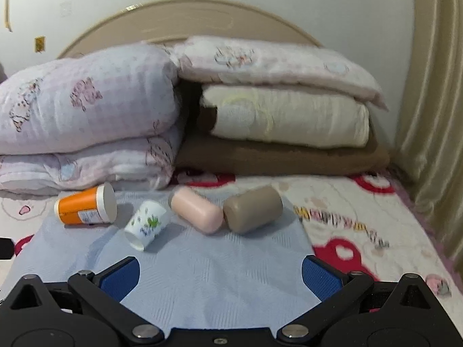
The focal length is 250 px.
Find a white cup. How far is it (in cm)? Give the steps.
Position in the image: (145, 225)
Endpoints: (129, 242), (163, 204)
Apparent span = sqrt((163 - 129)**2 + (242 - 204)**2) = 51 px
Actual span ~ 9.7 cm
Depth = focal length * actual span / apparent span = 250 * 9.7 / 51 = 47.5 cm
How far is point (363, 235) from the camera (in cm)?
53.2
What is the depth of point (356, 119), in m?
0.601
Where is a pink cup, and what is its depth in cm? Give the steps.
Position in the image: (196, 214)
Endpoints: (173, 196), (221, 226)
Apparent span = sqrt((221 - 173)**2 + (226 - 196)**2) = 57 px
Actual span ~ 11.7 cm
Depth = focal length * actual span / apparent span = 250 * 11.7 / 57 = 51.3 cm
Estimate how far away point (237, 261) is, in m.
0.445
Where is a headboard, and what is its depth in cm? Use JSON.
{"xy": [188, 17], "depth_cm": 79.0}
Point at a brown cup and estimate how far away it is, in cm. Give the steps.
Position in the image: (252, 208)
Endpoints: (225, 219), (281, 199)
Apparent span = sqrt((281 - 225)**2 + (219 - 199)**2) = 59 px
Actual span ~ 11.9 cm
Depth = focal length * actual span / apparent span = 250 * 11.9 / 59 = 50.4 cm
